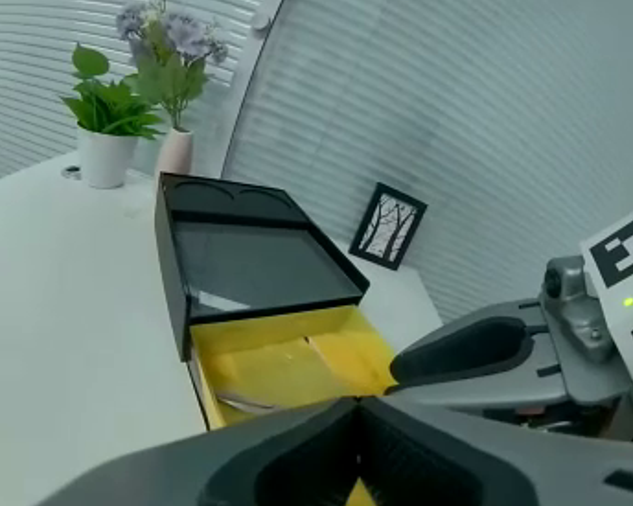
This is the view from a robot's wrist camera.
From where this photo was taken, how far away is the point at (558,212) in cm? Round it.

Approximately 53 centimeters.

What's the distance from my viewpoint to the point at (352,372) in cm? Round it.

It's roughly 30 centimeters from the lens.

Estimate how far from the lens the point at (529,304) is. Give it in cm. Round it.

It's roughly 15 centimeters from the lens.

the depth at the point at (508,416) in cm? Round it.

The camera is 10 centimeters from the point at (508,416).

